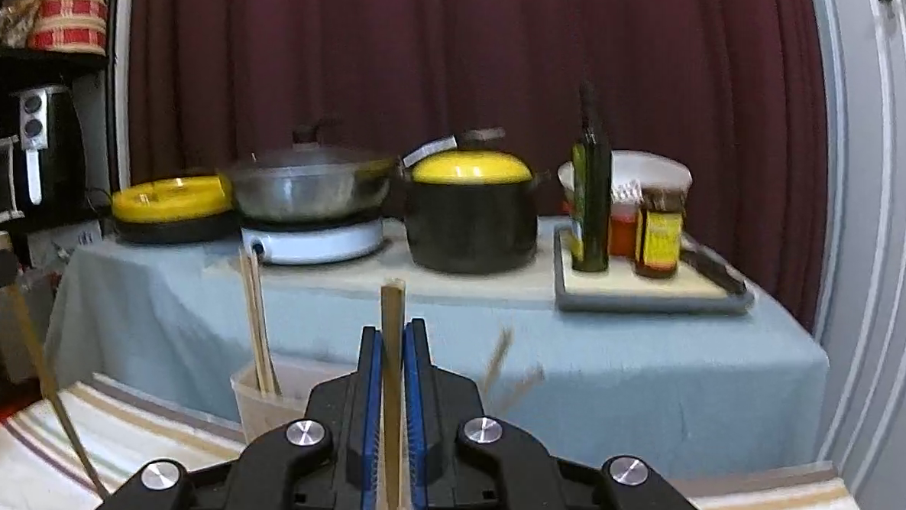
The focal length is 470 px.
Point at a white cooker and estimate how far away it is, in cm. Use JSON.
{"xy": [318, 237], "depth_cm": 72.2}
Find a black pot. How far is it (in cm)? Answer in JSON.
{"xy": [474, 214], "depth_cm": 66.6}
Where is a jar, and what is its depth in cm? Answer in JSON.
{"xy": [659, 233], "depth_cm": 55.8}
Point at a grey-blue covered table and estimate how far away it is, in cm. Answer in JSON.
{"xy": [616, 367], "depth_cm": 47.0}
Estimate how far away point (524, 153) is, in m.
0.975
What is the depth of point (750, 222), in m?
0.745
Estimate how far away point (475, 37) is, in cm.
95.5
